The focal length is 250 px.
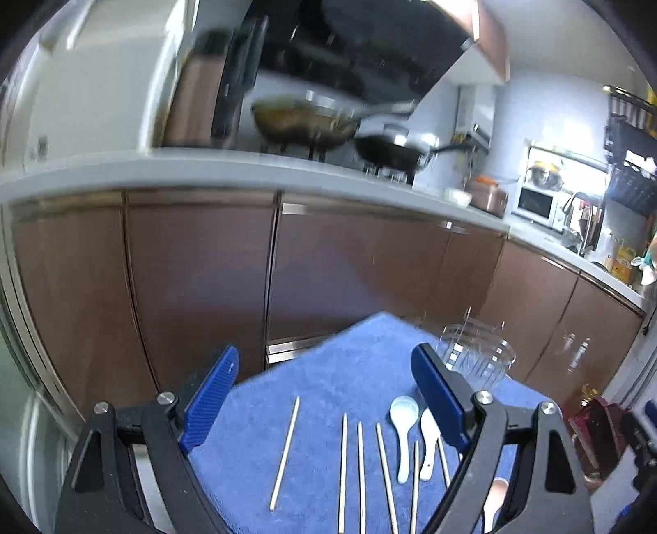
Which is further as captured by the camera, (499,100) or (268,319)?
(499,100)

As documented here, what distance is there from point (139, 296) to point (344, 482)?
1.384 ft

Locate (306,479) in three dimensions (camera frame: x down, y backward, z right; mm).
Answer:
(254, -241, -23)

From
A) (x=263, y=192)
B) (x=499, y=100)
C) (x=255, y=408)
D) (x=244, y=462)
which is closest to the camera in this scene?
(x=244, y=462)

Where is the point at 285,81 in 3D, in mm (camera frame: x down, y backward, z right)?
(-754, -751, -153)

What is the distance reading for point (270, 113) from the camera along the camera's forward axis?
0.542m

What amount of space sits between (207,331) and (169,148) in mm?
344

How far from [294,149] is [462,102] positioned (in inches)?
53.04

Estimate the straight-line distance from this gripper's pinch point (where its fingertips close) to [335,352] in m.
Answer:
0.385

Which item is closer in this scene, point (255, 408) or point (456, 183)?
point (255, 408)

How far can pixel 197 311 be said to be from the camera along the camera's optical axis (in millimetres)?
415

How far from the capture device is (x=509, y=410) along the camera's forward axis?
6.2 cm

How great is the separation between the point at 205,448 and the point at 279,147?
2.375 feet

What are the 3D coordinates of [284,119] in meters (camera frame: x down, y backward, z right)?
(-0.404, -0.553, -0.105)

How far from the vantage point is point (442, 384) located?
0.084 m

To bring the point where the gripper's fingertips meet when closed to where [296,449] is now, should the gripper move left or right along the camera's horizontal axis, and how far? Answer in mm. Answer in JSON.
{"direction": "left", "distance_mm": 38}

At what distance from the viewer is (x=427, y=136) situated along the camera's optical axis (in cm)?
122.0

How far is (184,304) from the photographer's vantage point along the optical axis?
1.302 ft

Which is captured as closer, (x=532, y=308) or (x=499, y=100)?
(x=532, y=308)

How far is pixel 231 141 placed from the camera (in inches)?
14.32

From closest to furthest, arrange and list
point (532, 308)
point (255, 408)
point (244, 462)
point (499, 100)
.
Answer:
point (244, 462) → point (255, 408) → point (532, 308) → point (499, 100)

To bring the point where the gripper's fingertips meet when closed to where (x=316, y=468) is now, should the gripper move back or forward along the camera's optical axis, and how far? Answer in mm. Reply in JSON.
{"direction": "forward", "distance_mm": 126}

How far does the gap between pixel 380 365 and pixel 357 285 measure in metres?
0.200

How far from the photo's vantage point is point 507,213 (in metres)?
1.406

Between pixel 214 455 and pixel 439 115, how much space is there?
176.3cm

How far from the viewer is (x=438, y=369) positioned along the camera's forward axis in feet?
0.302

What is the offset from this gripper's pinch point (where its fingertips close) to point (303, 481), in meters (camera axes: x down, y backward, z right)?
(0.220, -0.106, -0.026)
